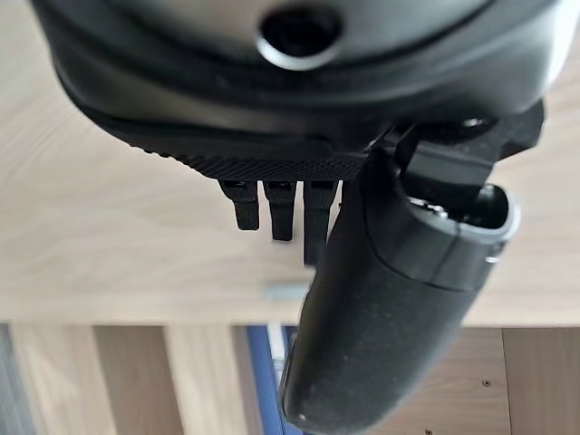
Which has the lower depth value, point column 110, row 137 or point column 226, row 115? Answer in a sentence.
Depth-wise, of point column 110, row 137 and point column 226, row 115, the nearer is point column 226, row 115.

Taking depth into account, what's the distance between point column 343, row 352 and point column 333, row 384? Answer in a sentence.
Point column 333, row 384 lies at a distance from point column 343, row 352 of about 0.5 inches.

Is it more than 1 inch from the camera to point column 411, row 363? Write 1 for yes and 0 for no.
1

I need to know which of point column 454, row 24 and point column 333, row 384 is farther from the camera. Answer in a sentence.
Looking at point column 454, row 24 and point column 333, row 384, the one further back is point column 333, row 384.

